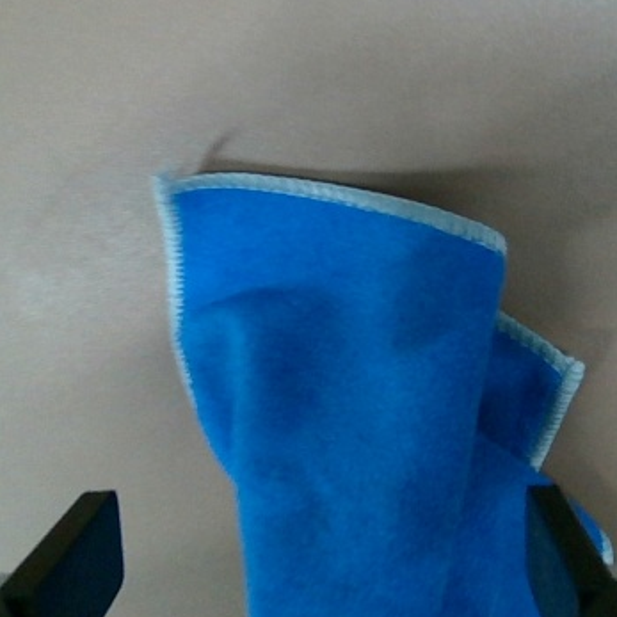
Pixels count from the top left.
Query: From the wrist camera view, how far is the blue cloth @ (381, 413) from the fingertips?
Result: 38 mm
